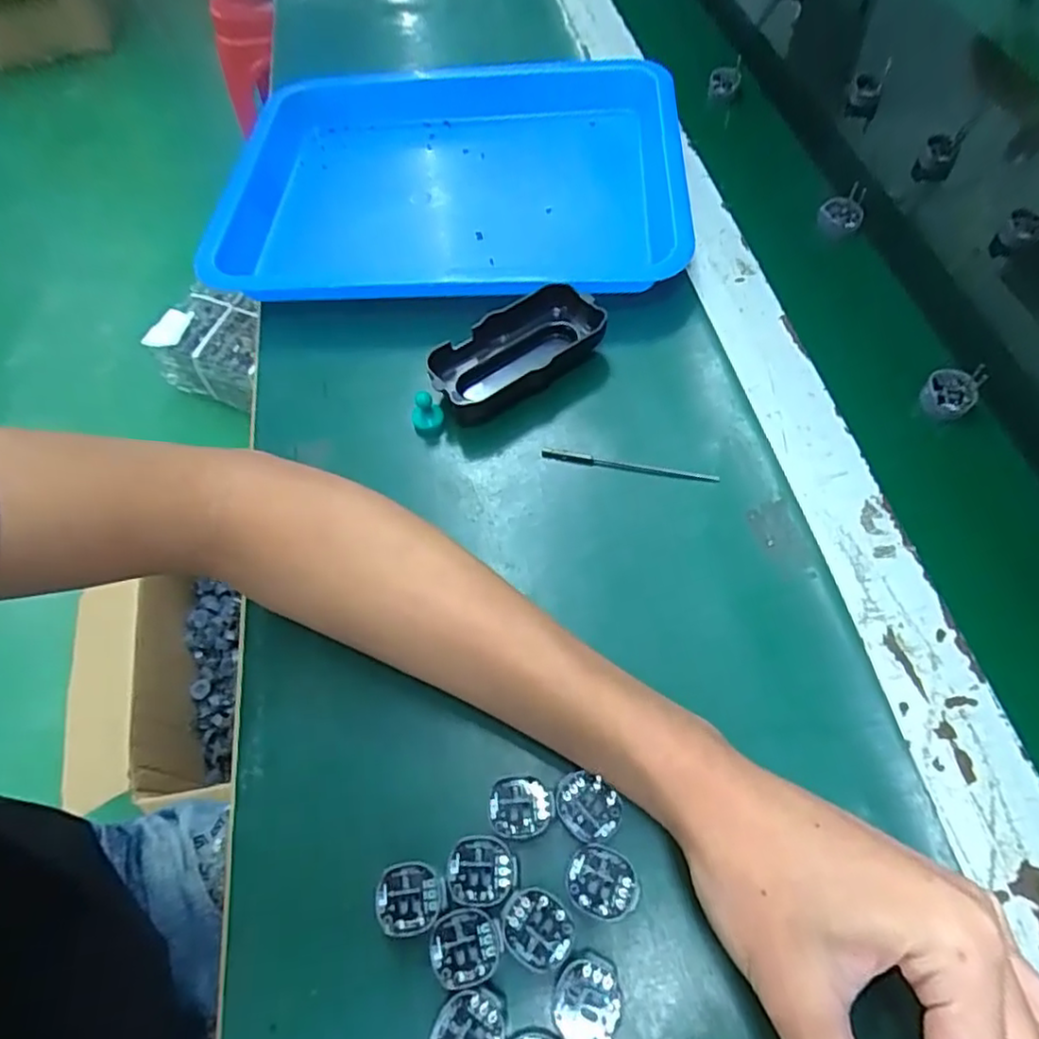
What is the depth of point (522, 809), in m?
0.27
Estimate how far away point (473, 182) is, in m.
0.46
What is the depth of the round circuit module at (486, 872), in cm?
25.9
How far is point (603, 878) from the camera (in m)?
0.25
